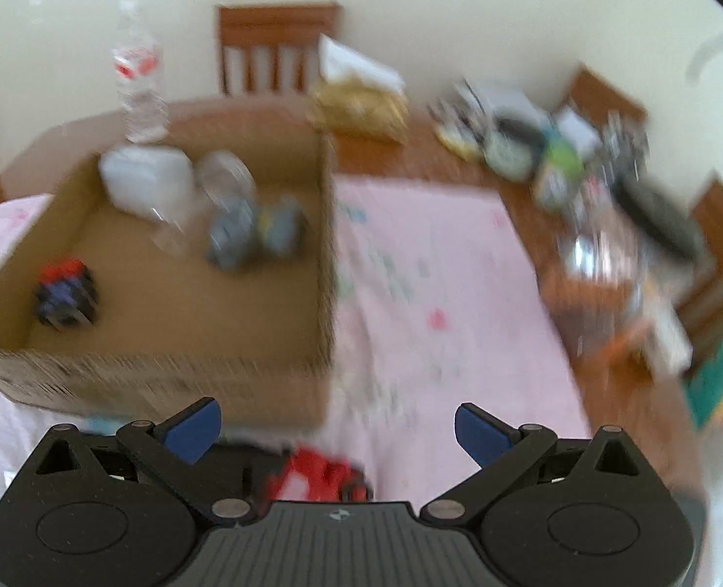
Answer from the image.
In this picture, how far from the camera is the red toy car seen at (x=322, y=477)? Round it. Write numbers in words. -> Sixteen centimetres.
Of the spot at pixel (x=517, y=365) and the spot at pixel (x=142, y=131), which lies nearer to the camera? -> The spot at pixel (x=517, y=365).
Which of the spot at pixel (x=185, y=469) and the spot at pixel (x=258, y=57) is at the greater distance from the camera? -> The spot at pixel (x=258, y=57).
